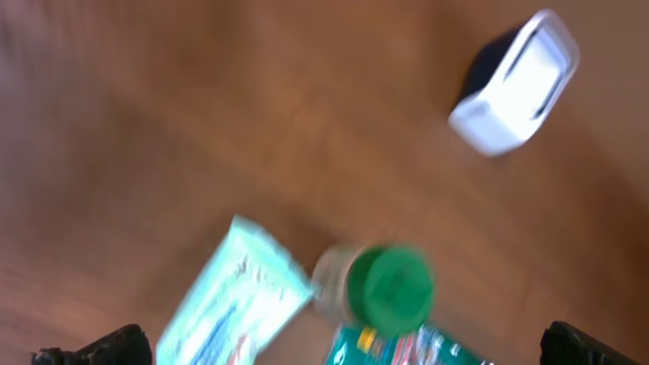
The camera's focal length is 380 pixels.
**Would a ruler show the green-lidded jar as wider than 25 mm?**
Yes

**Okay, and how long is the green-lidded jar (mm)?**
About 90 mm.

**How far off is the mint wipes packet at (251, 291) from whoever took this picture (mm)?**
It's about 266 mm away.

